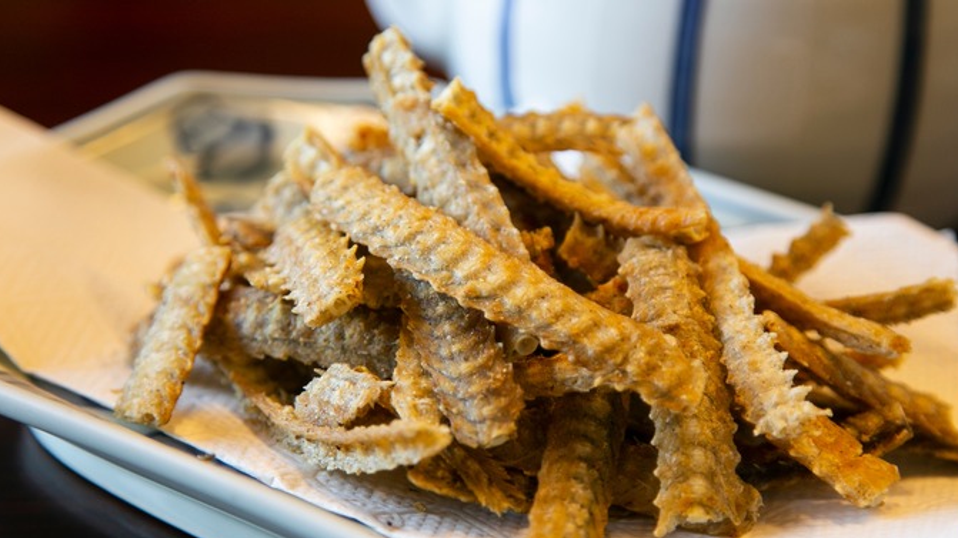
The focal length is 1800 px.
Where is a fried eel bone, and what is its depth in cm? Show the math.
Position in the image: (507, 288)
Edge pixels: (316, 183), (698, 394)
Size in pixels = √((698 − 316)² + (394 − 183)²) = 436 px
True size ≈ 5.5 cm
Distance = focal length × true size ÷ size in pixels = 1800 × 5.5 ÷ 436 = 22.7 cm
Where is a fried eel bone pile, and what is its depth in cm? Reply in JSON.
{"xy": [536, 328], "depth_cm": 22.5}
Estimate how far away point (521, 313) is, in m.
0.226
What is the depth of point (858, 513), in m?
0.236
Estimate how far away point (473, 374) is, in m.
0.226
